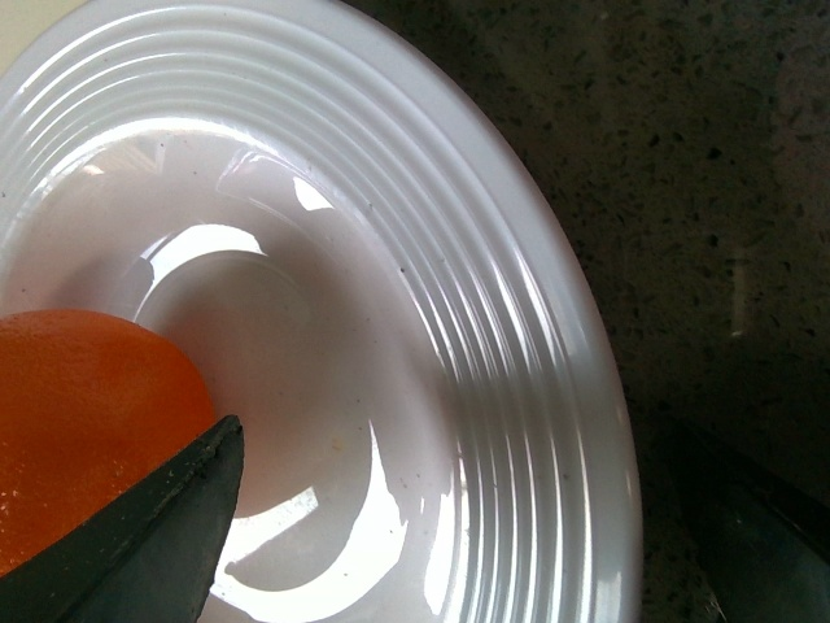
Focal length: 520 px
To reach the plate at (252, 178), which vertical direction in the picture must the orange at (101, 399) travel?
Up
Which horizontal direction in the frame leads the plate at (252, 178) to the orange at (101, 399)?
Left
